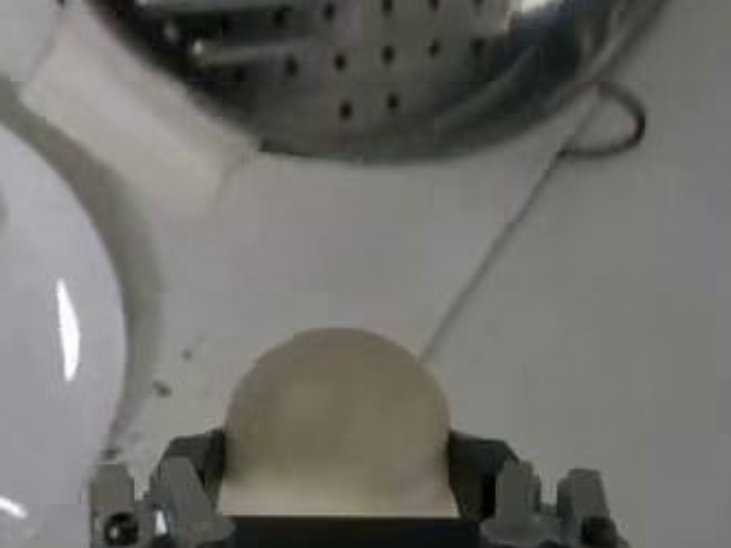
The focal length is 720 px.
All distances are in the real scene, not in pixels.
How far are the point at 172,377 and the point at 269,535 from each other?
1.183 ft

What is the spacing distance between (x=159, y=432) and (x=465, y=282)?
256mm

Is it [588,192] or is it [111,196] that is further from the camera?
[588,192]

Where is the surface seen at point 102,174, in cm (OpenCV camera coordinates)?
(-17.0, -6.4, 45.0)

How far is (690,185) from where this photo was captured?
1.852 feet

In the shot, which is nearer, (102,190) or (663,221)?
(102,190)

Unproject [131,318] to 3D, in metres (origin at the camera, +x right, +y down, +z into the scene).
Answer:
(-0.161, 0.030, 0.480)

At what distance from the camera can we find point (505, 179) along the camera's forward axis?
552 mm

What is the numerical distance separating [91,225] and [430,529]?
348 millimetres

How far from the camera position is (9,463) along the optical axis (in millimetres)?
467

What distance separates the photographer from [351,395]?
0.220 meters

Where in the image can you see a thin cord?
(626,124)

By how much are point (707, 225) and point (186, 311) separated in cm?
40.2

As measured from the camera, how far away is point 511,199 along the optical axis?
559 millimetres

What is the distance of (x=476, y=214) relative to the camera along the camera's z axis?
55.5 cm

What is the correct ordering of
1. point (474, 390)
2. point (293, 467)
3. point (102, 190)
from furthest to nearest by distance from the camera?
point (474, 390) → point (102, 190) → point (293, 467)

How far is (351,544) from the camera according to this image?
157 mm

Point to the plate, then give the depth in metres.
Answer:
[60,276], 0.446 metres

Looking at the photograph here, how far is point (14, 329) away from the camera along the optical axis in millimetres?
447
